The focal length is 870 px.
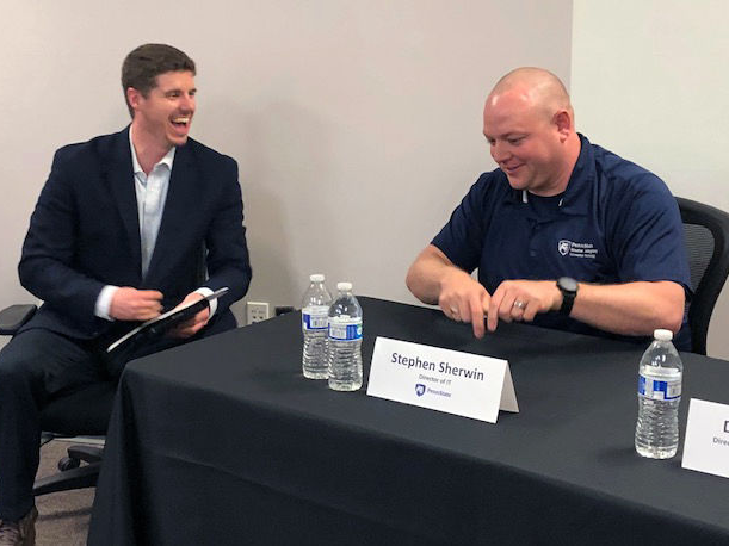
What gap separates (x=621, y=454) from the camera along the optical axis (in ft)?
4.14

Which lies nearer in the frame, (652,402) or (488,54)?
(652,402)

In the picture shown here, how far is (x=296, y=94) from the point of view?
3.05 meters

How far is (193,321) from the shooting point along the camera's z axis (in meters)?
2.50

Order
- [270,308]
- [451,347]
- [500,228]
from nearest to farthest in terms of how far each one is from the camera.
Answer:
[451,347] < [500,228] < [270,308]

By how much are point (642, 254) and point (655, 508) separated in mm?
899

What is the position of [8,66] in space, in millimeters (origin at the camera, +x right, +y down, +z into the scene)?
(-1367, -796, 3335)

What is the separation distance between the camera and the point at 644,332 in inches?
70.3

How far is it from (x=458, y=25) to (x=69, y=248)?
140cm

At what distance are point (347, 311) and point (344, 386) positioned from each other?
0.56 ft

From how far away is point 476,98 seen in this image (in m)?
2.75

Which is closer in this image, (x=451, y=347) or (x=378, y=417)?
(x=378, y=417)

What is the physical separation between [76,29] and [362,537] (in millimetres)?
2542

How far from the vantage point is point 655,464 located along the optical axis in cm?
123

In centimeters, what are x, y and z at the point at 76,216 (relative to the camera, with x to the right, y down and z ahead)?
(-89, -17, 267)

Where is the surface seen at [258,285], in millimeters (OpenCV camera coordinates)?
(-403, 48, 3292)

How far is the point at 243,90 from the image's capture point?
312 centimetres

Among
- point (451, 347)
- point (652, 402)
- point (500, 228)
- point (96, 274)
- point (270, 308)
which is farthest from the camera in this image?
point (270, 308)

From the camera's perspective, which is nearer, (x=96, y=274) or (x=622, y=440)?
(x=622, y=440)

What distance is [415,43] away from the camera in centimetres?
281

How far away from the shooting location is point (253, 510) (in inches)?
59.8

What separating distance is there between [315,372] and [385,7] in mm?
1615

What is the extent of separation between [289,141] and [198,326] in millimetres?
891
